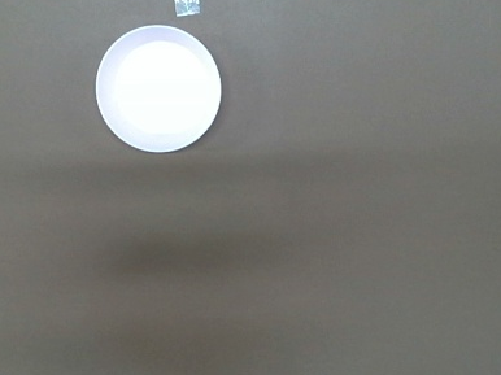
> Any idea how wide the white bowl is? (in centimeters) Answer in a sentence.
The real width of the white bowl is roughly 12.8 cm.
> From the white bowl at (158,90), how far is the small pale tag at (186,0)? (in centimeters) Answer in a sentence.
distance from the white bowl to the small pale tag is roughly 9.1 cm
